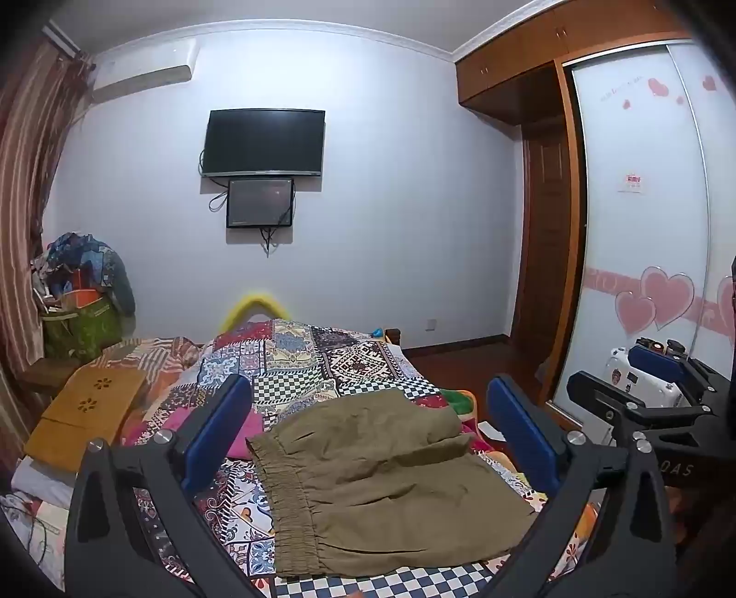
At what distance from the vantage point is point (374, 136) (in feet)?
5.427

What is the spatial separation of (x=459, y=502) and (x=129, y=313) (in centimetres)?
193.4

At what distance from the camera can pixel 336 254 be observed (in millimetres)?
1766

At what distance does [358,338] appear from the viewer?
98.5cm

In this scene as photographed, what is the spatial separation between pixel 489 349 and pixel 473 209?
3.954 feet

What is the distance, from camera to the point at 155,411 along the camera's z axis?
0.541 meters

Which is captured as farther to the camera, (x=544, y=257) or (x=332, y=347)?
(x=544, y=257)

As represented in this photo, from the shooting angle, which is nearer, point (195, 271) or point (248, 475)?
point (248, 475)

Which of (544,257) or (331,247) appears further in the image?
(544,257)

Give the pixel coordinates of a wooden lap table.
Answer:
[87, 409]

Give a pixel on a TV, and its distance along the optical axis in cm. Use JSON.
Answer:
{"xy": [264, 142], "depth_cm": 138.7}

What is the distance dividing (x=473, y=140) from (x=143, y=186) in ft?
7.832

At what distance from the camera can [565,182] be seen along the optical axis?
1.636 m

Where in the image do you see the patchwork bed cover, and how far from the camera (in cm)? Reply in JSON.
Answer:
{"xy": [294, 354], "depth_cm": 85.4}

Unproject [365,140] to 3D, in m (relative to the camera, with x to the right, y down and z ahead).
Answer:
(-0.029, -1.018, 1.642)

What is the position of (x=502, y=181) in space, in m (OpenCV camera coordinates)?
(1.132, -0.984, 2.074)

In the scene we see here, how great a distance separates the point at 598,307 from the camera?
1009mm

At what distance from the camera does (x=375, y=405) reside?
0.597 m

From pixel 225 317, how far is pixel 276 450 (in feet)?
4.545

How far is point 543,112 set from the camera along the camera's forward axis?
154.2 centimetres
